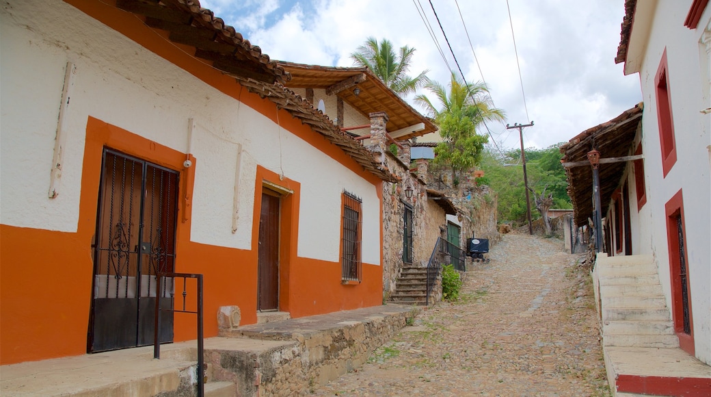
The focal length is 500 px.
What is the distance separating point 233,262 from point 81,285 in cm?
211

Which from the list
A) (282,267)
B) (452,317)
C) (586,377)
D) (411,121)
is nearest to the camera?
(586,377)

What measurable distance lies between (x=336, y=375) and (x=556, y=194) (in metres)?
34.9

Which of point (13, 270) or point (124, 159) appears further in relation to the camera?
point (124, 159)

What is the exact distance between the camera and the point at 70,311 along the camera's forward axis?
3.98m

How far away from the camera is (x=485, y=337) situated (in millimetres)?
8734

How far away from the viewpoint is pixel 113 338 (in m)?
4.45

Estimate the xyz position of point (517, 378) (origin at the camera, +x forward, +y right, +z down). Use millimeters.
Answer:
(6332, 2036, 2259)

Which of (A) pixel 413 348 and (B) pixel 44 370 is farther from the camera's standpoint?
(A) pixel 413 348

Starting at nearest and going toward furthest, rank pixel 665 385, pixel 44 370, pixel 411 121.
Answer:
pixel 44 370, pixel 665 385, pixel 411 121

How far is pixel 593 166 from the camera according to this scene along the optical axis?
838 cm

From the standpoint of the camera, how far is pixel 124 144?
4.57 metres

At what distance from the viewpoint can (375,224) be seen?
11.4 m

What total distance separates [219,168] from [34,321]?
2.63 meters

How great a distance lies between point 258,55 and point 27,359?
3227 mm

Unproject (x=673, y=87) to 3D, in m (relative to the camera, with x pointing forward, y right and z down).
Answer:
(5.84, 3.68, -1.29)

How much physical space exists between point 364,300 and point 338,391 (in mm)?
4648

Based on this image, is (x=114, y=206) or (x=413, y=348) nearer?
(x=114, y=206)

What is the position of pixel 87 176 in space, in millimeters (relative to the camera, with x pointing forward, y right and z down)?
(4184, -2218, -178)

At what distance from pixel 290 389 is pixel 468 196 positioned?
839 inches

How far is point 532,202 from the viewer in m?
36.1

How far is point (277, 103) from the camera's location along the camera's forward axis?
7.02 meters

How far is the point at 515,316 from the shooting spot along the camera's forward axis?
10539 mm
